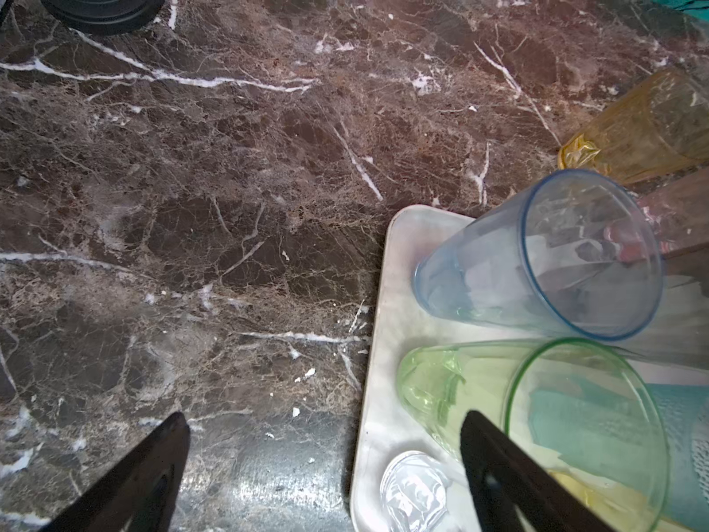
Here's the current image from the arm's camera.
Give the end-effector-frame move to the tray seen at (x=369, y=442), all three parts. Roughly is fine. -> Right 38 millimeters, down 149 millimeters, forward 93 millimeters.
